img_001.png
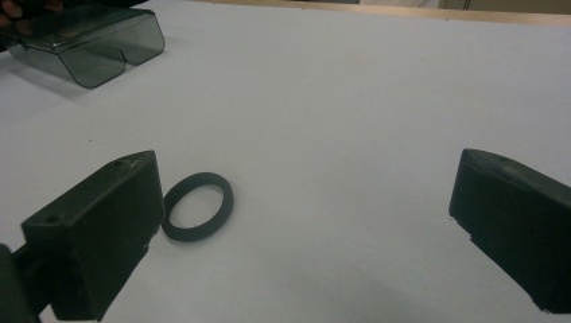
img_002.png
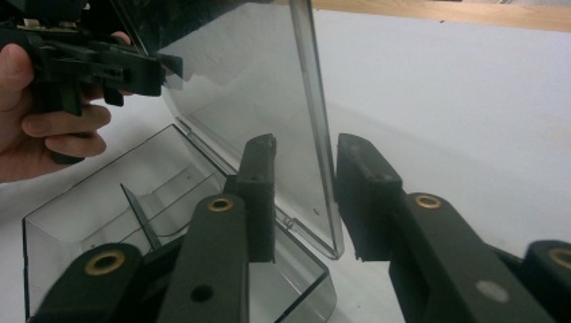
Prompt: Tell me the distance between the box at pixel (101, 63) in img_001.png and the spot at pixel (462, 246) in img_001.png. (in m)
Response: Estimated: 0.374 metres.

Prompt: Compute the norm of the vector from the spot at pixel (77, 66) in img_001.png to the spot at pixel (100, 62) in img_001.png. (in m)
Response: About 0.024 metres, straight-line.

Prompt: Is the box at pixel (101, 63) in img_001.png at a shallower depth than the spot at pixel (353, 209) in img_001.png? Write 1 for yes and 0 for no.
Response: 0

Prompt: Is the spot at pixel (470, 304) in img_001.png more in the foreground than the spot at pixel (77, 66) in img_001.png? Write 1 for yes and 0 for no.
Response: 1

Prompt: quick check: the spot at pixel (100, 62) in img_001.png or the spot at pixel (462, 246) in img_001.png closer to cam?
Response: The spot at pixel (462, 246) in img_001.png is closest.

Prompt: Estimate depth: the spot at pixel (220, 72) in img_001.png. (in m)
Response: Depth: 0.315 metres.

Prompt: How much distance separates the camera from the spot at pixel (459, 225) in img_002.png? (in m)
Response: 0.062 metres, roughly.

